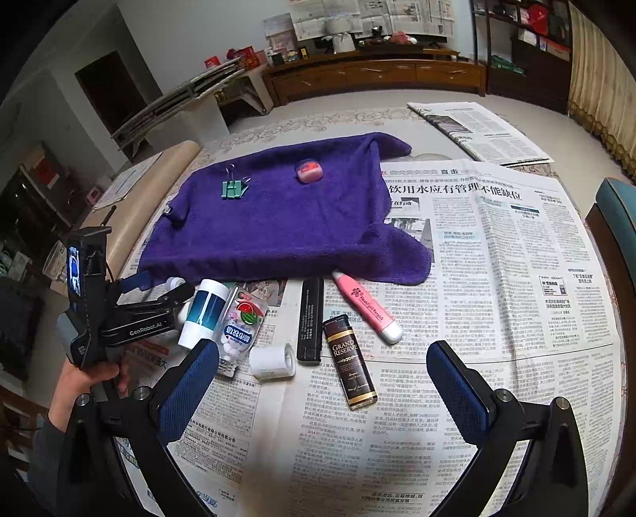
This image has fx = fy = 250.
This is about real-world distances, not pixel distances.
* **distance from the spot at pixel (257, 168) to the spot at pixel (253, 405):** 34.5 centimetres
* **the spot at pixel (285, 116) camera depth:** 159.9 centimetres
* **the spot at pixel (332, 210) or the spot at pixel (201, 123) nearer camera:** The spot at pixel (332, 210)
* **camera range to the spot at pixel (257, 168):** 37.0 centimetres
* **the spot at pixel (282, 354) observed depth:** 18.2 centimetres
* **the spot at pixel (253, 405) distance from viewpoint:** 18.8 centimetres
